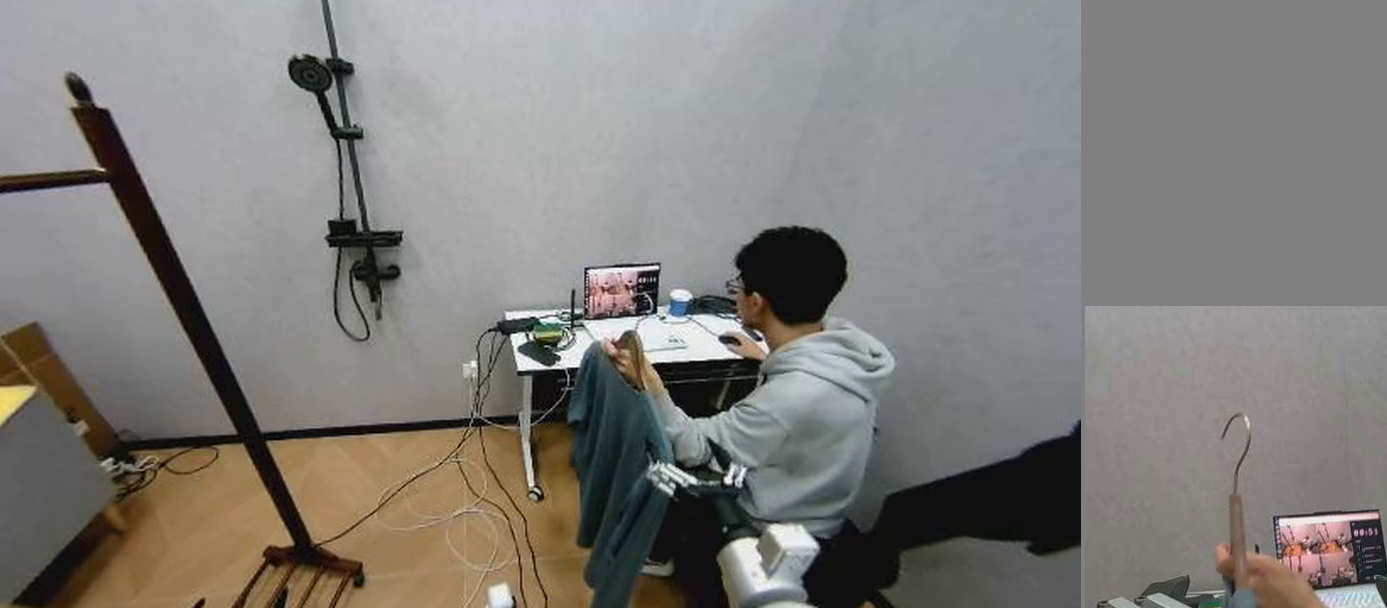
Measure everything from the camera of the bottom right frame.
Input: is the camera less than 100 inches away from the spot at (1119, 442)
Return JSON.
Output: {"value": true}
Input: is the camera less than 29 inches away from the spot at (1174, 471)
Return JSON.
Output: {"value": false}
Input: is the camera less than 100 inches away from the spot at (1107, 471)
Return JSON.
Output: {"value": true}
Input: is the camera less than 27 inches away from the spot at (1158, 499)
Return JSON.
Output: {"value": false}
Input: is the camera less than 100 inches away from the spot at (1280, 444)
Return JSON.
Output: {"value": true}
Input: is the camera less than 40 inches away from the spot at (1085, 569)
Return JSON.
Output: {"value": false}
